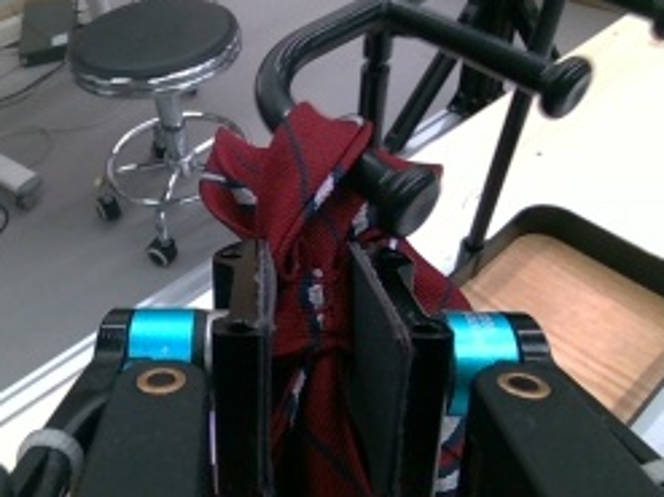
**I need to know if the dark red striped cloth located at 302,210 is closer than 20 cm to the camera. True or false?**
True.

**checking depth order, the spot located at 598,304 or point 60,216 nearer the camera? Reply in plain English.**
In this photo, of the spot located at 598,304 and point 60,216, the one closer to the camera is the spot located at 598,304.

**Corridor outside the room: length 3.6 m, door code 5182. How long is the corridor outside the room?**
The corridor outside the room is 3.6 m long.

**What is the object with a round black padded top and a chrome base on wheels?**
A rolling stool

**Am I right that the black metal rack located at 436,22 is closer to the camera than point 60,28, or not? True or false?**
True.

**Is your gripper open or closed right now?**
My gripper is open, with the red fabric between its jaws.

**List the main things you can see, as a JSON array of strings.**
["red striped tie", "black rack", "rolling stool", "tray with a wooden base", "white table", "gripper"]

